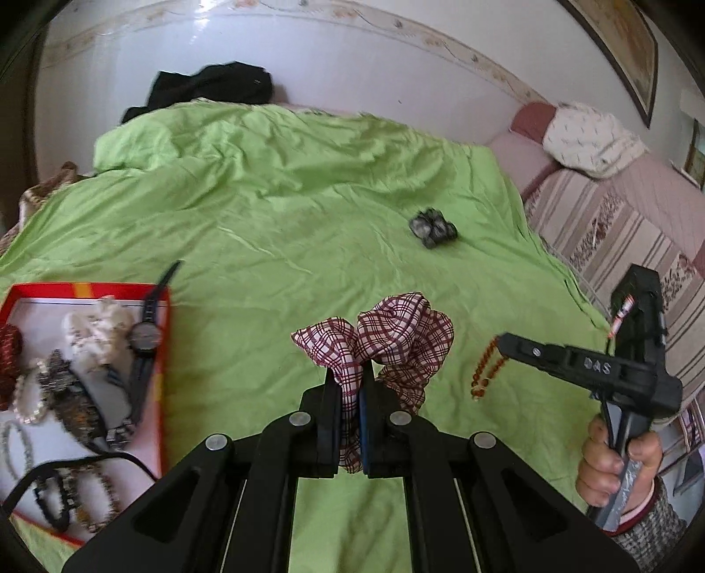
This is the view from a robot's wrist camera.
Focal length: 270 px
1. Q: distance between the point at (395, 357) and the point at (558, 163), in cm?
Roughly 91.4 cm in a straight line.
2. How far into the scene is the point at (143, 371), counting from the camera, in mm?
The point at (143, 371) sits about 183 mm away.
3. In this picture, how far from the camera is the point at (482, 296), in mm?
425 mm, roughly.
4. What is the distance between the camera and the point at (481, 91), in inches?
Maybe 27.3 in.
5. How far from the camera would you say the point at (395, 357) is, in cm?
11.1 cm or so.
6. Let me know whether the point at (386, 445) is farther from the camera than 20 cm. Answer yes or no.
No.
